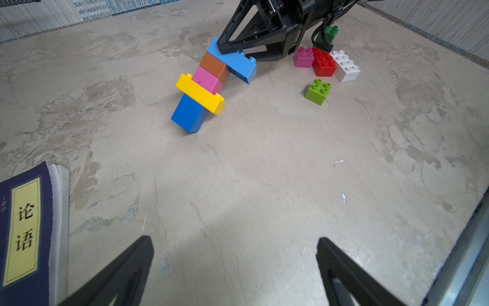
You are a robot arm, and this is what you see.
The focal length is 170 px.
1. how far up or down should you move the gripper, in its own frame, to line up on the light blue brick at (x=236, y=61)? Measure in centimetres. Answer in a sentence.
Offset is 8.1 centimetres up.
2. How far does the hand have to reach forward to get level with the light blue brick at (x=236, y=61)? Measure in centimetres. Tell me briefly.
18.2 centimetres from the fingertips.
